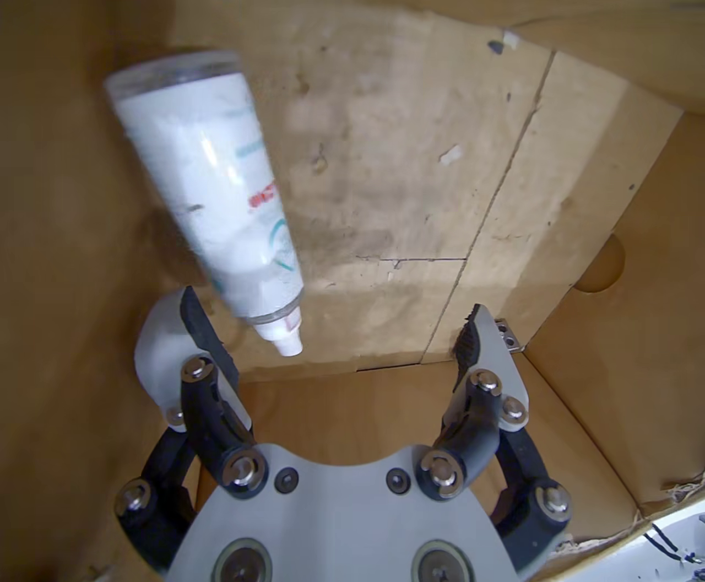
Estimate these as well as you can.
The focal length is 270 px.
From the viewpoint of this photo, point column 386, row 126 is 117 mm away.
Seen from the camera, point column 459, row 177 lies at a depth of 136 mm.
As far as I can tell, point column 339, row 108 is 110 mm from the camera.
distance from point column 524, row 353 to point column 339, row 108 is roughly 273 mm
Checking point column 398, row 243 against point column 403, row 49, the one with less depth is point column 403, row 49.
The front-to-back separation from point column 165, row 235 back to point column 524, row 353 is 127 mm.
